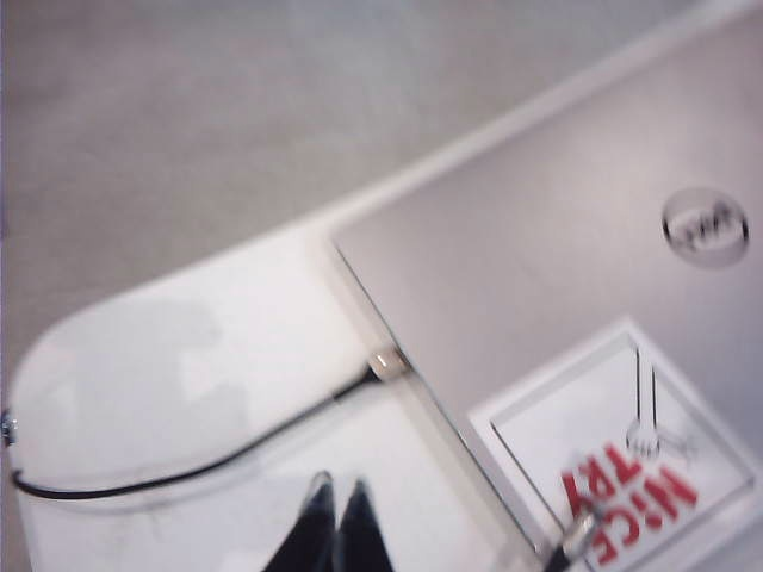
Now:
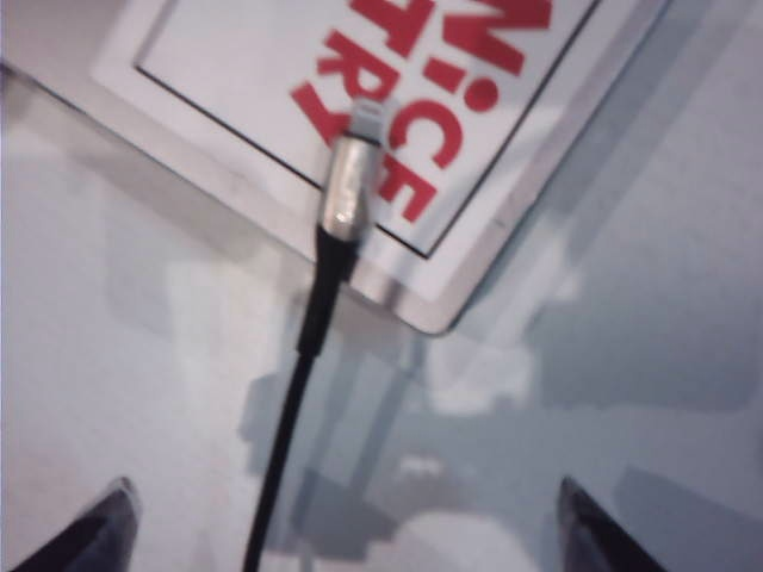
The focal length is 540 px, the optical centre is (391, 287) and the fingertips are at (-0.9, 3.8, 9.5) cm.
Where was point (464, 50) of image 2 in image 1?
[651, 496]
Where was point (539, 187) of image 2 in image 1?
out of view
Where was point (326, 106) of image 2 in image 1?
[576, 488]
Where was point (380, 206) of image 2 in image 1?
[587, 549]
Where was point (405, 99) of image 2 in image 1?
[616, 504]
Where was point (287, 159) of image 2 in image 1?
[550, 504]
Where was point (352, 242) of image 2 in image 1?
[571, 563]
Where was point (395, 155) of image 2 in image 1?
[603, 528]
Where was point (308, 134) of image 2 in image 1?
[563, 497]
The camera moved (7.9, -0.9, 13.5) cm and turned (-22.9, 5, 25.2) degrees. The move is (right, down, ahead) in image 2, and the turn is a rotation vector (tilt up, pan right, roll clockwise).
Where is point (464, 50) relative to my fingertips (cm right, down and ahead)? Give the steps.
In image 1: (651, 496)
Lens distortion: small
Without the rotation = (651, 496) rotated by (22.9, -5, -25.2) degrees = (603, 164)
Disparity in x = 603 − 464 = 139 px
Pixels from centre = 603 − 391 = 212 px
Depth = (focal length × move right − pixels from centre × move ahead) ÷ disparity = (540 × 7.9 − 212 × 13.5) ÷ 139 = (4266 − 2862) ÷ 139 = 1404 ÷ 139 = 10.1 cm
Right of the camera = (x − centre x) × depth ÷ focal length = (464 − 391) × 10.1 ÷ 540 = 1.4 cm
Down from the camera = (y − centre y) × depth ÷ focal length = (50 − 287) × 10.1 ÷ 540 = -4.4 cm
Offset = (right, down, depth) − fingertips = (1.4, -4.4, 10.1) − (-0.9, 3.8, 9.5) = (2.3, -8.2, 0.6) cm
Between the fingers? no
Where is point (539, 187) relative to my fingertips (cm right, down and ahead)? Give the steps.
In image 1: out of view, so can't triangulate
Estimated depth ≈ 10.5 cm
Right of the camera = (x − centre x) × depth ÷ focal length = (539 − 391) × 10.5 ÷ 540 = 2.9 cm
Down from the camera = (y − centre y) × depth ÷ focal length = (187 − 287) × 10.5 ÷ 540 = -1.9 cm
Offset = (right, down, depth) − fingertips = (2.9, -1.9, 10.5) − (-0.9, 3.8, 9.5) = (3.8, -5.7, 1.0) cm
Between the fingers? no
